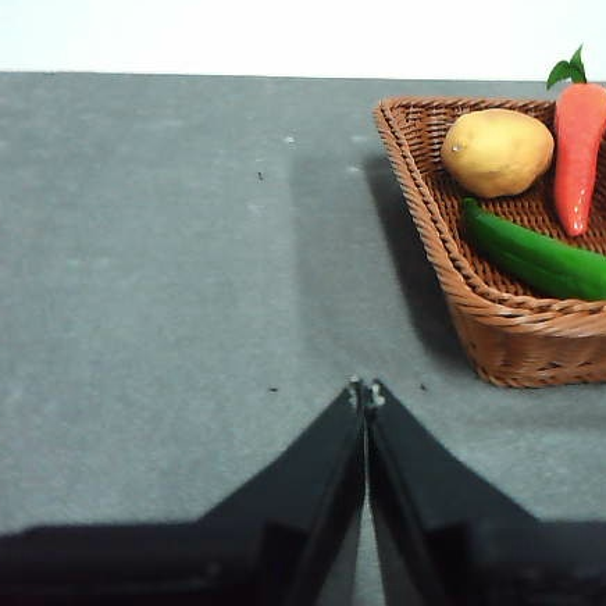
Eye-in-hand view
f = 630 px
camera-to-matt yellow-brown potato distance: 43.7 cm
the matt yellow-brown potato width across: 8.2 cm
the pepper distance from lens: 35.2 cm
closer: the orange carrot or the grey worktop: the grey worktop
